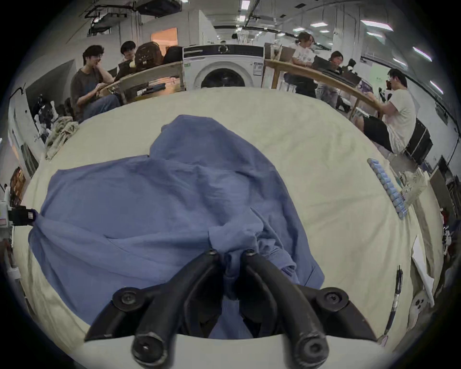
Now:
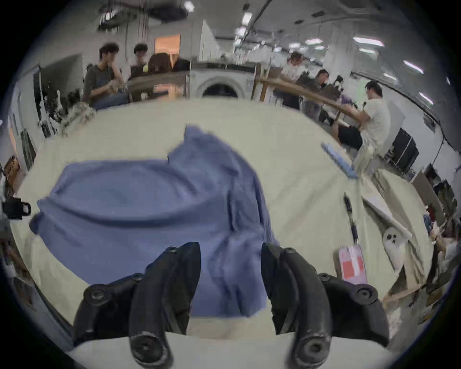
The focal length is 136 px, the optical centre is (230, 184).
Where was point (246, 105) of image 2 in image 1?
[259, 96]
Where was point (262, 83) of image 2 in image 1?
[273, 67]
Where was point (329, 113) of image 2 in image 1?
[343, 99]
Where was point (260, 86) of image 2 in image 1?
[270, 70]
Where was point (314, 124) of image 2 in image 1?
[347, 121]
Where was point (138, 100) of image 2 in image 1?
[133, 99]
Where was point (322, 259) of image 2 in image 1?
out of view
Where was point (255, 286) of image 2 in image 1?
out of view
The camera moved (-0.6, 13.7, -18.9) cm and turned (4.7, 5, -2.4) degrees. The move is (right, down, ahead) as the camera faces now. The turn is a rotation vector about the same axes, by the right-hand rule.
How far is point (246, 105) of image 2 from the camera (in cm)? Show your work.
In image 1: (259, 96)
Lens distortion: too large to triangulate
Depth by eye: about 68.8 cm
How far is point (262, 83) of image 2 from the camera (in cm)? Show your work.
In image 1: (273, 67)
Lens distortion: too large to triangulate
Depth by eye: about 101.1 cm
